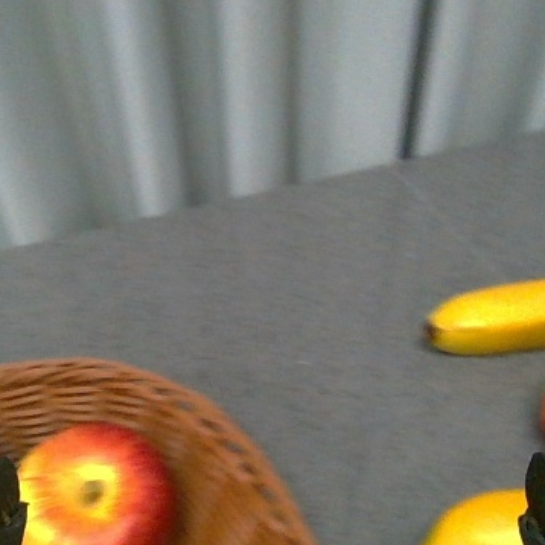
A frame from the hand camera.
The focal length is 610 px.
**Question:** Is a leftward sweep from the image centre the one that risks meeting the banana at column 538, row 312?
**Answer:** no

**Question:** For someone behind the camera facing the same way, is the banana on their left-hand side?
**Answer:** no

